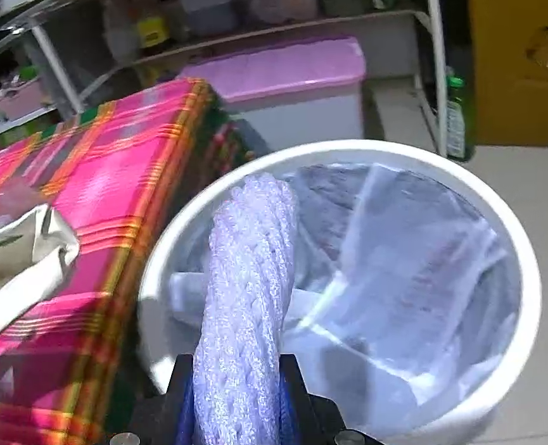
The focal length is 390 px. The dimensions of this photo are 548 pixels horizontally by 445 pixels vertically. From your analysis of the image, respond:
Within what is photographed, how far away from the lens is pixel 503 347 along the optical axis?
16.7cm

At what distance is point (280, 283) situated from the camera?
0.13 meters

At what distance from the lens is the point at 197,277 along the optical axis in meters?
0.27

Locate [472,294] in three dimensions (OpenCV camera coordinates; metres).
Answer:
(0.144, 0.047, 0.252)

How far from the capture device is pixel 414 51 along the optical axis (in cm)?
121.4

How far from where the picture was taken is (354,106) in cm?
88.2

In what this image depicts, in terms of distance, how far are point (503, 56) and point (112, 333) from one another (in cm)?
110.9

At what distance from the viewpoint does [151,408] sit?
8.5cm

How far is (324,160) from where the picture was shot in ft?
1.03

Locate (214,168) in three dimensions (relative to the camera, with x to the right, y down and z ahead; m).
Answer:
(-0.064, -0.060, 0.419)

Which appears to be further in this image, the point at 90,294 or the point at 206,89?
the point at 206,89

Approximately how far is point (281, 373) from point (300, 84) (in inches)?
32.59

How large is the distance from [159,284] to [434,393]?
246mm

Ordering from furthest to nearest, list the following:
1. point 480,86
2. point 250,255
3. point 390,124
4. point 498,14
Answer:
point 390,124, point 480,86, point 498,14, point 250,255

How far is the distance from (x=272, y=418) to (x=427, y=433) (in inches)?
3.41

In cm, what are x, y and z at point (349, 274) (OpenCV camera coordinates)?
(7.2, 4.8, 36.3)

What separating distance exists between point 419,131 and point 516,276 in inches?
43.18

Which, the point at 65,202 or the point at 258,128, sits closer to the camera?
the point at 65,202

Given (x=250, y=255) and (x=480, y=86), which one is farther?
(x=480, y=86)

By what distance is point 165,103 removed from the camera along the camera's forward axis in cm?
41.0

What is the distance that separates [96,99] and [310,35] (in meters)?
0.71

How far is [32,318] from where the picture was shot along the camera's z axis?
20.4 centimetres

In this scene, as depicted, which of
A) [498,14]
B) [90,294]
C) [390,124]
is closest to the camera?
[90,294]
